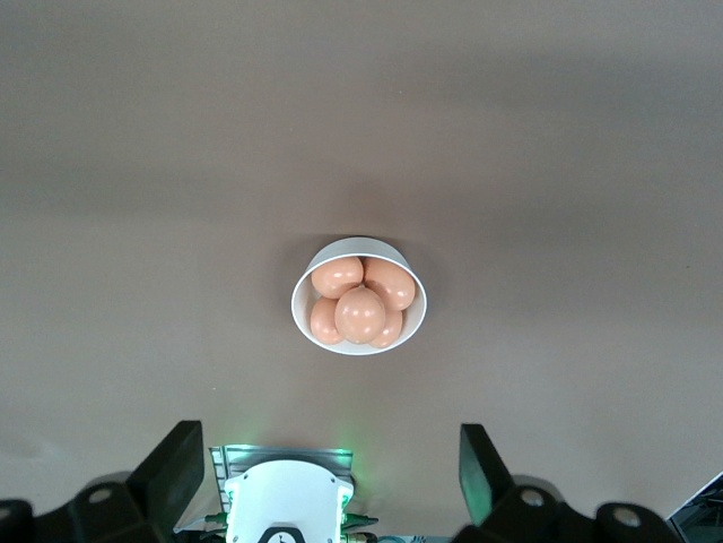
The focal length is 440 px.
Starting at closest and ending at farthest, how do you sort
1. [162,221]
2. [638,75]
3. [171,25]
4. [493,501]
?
[493,501] → [171,25] → [638,75] → [162,221]

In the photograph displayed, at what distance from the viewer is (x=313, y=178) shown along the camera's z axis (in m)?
0.360

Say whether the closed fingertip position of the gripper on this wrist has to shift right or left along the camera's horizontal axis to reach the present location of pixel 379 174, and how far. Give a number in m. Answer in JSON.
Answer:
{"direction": "right", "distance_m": 0.023}

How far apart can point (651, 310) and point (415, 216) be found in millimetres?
282

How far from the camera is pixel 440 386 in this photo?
0.524 meters

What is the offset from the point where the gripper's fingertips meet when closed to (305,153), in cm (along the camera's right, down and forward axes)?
(-3.6, -15.5, 18.3)

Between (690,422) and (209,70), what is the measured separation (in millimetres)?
702

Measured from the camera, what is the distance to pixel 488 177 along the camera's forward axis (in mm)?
362

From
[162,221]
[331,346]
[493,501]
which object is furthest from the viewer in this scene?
[331,346]

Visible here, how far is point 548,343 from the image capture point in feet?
1.584

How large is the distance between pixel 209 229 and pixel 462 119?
9.16 inches

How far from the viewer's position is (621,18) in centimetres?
29.5

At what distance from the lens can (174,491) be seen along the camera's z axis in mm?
127

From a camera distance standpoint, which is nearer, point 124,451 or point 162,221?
point 162,221

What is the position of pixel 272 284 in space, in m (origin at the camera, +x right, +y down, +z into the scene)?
(-0.089, 0.011, 0.426)

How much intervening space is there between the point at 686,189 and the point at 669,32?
13.6 centimetres

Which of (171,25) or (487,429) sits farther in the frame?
(487,429)

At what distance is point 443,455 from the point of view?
616 mm

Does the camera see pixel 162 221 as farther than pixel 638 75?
Yes

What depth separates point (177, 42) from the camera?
0.298 meters

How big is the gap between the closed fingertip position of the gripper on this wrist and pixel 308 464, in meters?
0.493

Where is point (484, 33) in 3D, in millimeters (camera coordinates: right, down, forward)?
(83, -165, 299)

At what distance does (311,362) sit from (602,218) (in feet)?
1.079

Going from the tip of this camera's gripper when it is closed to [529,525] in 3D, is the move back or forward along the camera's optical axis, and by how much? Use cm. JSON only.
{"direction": "back", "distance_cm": 6.9}

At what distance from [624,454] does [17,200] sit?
2.580 feet

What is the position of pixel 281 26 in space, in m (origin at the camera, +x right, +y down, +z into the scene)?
(-0.056, -0.167, 0.293)

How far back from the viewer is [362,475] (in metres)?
0.643
